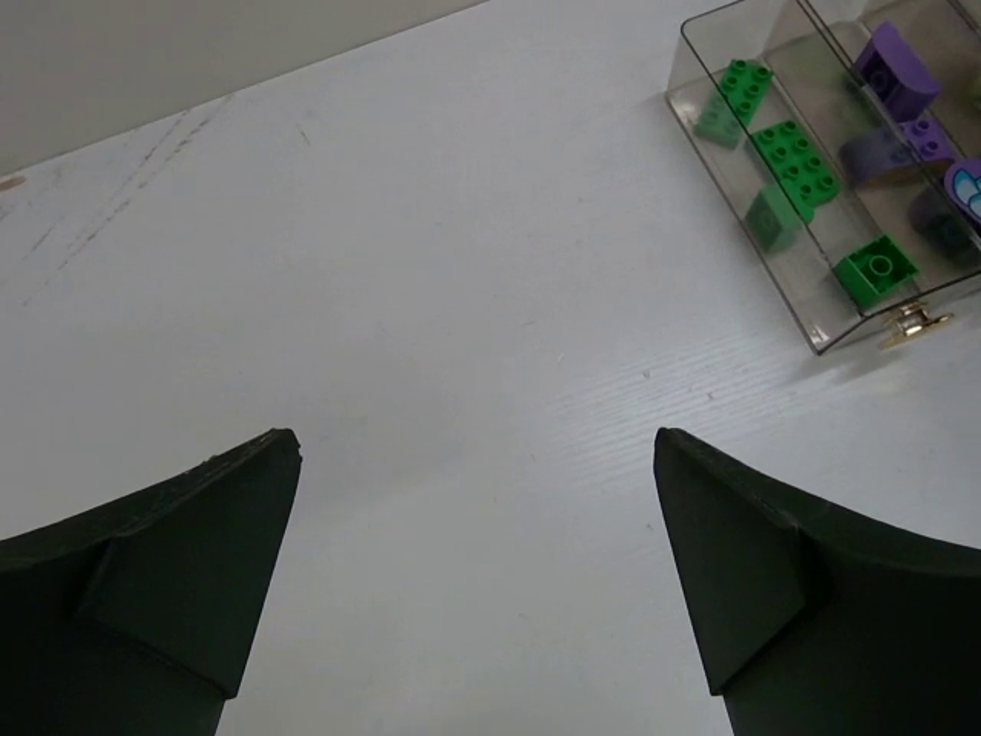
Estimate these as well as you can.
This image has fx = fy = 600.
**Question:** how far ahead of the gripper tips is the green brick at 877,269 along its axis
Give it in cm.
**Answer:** 19.6 cm.

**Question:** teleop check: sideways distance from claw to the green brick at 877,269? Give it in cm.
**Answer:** 23.9 cm to the right.

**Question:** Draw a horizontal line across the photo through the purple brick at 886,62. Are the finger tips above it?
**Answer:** No.

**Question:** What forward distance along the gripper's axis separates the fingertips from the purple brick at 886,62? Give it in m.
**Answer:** 0.303 m.

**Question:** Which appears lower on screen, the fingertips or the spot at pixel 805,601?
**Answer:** The spot at pixel 805,601.

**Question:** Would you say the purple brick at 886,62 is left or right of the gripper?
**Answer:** Right.

